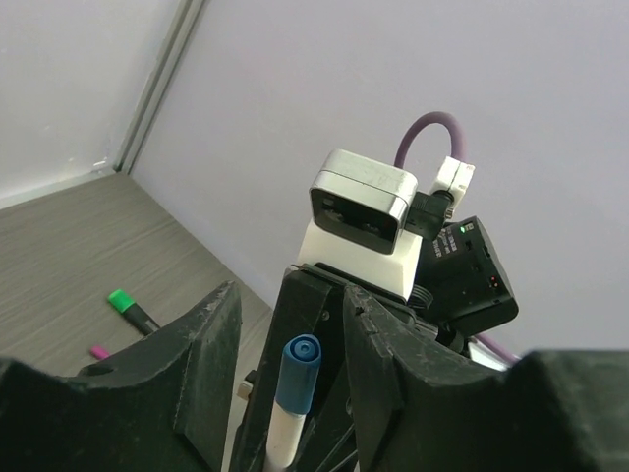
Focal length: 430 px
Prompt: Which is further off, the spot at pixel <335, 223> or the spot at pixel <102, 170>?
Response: The spot at pixel <102, 170> is further.

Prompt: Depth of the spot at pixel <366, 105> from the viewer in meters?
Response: The depth is 0.656 m.

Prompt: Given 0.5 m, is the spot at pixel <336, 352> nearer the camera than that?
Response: yes

